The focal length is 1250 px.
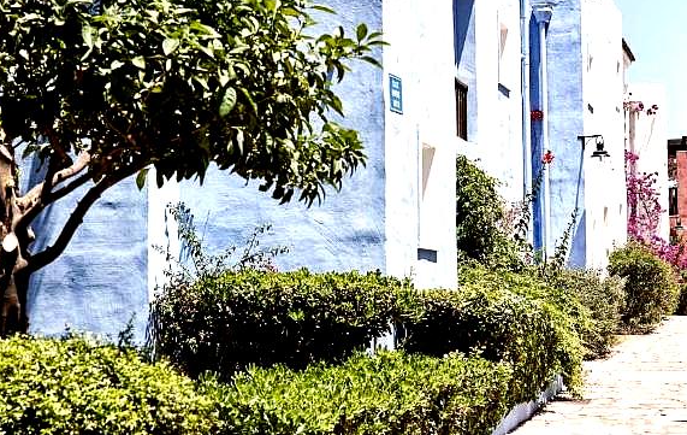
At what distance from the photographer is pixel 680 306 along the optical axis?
39.9 metres

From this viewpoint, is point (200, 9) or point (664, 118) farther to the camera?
point (664, 118)

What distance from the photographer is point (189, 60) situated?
20.0 feet

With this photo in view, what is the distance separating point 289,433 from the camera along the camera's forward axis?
6898 mm

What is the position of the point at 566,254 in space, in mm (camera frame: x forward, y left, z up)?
(25352, -4468, -747)

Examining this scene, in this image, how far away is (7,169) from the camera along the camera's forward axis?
8727 millimetres

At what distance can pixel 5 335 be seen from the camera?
8.31 m

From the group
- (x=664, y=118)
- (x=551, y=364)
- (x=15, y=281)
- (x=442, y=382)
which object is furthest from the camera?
(x=664, y=118)

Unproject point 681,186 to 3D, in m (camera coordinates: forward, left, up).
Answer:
(47.96, -12.82, 1.19)

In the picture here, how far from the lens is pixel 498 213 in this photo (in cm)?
2101

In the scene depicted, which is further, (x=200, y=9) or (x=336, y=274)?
(x=336, y=274)

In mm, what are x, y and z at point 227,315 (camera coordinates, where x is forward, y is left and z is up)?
(11945, 1103, -930)

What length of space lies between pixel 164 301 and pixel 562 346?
18.9 feet

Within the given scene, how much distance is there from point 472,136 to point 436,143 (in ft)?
18.1

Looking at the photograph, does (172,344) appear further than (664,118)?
No

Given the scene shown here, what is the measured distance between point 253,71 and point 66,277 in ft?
21.1

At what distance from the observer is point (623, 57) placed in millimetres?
38208

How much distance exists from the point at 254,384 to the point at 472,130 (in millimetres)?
13992

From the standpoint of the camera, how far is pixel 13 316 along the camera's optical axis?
8.58 meters

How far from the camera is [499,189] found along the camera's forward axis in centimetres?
2272

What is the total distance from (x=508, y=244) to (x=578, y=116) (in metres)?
8.20

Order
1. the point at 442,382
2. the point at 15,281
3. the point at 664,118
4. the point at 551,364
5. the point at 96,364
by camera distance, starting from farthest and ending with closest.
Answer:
the point at 664,118, the point at 551,364, the point at 442,382, the point at 15,281, the point at 96,364

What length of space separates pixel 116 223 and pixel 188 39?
619 cm
